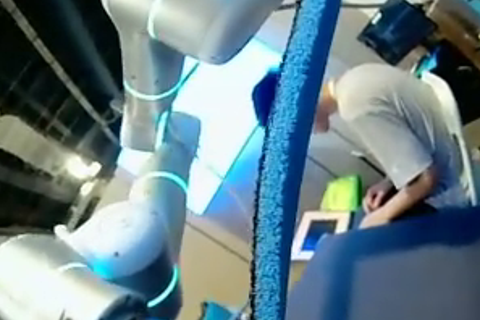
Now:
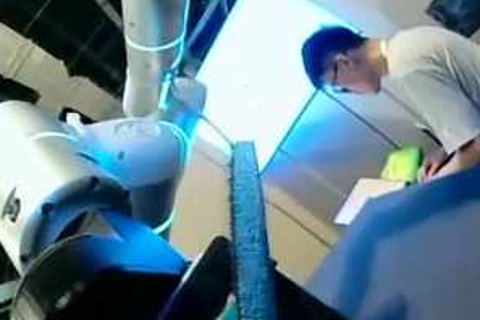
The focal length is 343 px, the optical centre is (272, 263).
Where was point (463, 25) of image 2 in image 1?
[394, 49]
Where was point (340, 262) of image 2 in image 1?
[309, 301]
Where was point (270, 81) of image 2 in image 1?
[209, 119]
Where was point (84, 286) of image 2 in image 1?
moved
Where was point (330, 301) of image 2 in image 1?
out of view
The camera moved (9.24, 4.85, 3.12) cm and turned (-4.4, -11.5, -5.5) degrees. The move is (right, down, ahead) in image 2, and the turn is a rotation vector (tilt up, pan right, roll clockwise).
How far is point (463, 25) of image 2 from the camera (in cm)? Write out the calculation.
Match in image 1: (394, 49)
Lens distortion: too large to triangulate
Depth by eye ≈ 163.7 cm
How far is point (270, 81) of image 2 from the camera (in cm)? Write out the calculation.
Match in image 1: (209, 119)
Lens distortion: too large to triangulate
Depth by eye ≈ 165.9 cm
